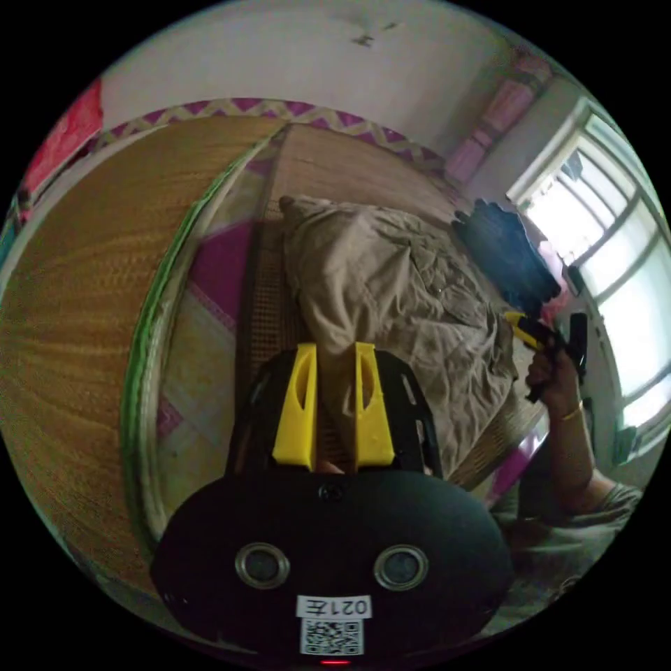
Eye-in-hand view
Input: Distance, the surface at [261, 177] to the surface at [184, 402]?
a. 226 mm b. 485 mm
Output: b
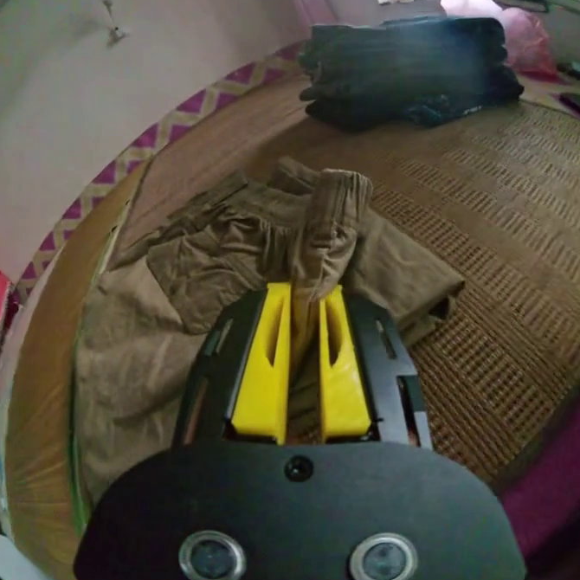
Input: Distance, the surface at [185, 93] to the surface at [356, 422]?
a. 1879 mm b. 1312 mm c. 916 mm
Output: a
